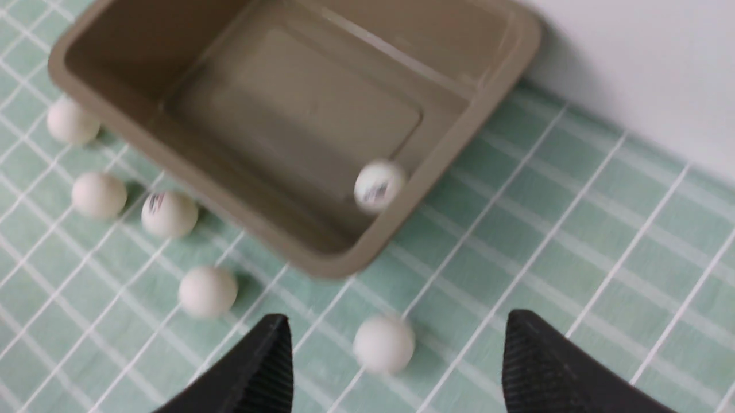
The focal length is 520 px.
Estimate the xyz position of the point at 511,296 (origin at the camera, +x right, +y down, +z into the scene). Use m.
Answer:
(0.093, 0.056, 0.365)

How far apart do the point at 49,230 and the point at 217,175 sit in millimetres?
192

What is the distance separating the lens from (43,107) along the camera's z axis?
0.488 metres

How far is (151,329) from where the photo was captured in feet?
1.314

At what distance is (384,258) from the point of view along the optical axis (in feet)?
1.274

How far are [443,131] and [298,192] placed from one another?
0.412 ft

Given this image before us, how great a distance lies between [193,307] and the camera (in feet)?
1.219

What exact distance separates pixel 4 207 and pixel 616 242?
0.504m

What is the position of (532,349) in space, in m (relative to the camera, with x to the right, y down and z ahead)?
(0.029, 0.025, 0.097)

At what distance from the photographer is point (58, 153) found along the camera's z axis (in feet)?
1.535

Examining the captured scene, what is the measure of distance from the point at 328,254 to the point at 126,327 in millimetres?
196

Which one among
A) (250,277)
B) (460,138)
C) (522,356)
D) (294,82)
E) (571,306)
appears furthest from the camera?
(294,82)

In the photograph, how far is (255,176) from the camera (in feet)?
1.406

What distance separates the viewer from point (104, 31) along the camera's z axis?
1.364ft

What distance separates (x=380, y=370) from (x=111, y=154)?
306mm

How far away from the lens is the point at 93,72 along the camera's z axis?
42.0 centimetres

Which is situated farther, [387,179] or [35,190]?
[35,190]

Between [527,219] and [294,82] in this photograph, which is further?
[294,82]

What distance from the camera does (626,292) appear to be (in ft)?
1.161

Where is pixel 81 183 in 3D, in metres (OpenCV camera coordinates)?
(-0.233, -0.025, 0.411)

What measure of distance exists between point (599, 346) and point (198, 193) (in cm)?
27.9

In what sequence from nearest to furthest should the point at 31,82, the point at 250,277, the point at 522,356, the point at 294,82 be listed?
the point at 522,356, the point at 250,277, the point at 294,82, the point at 31,82

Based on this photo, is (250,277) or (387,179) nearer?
(387,179)
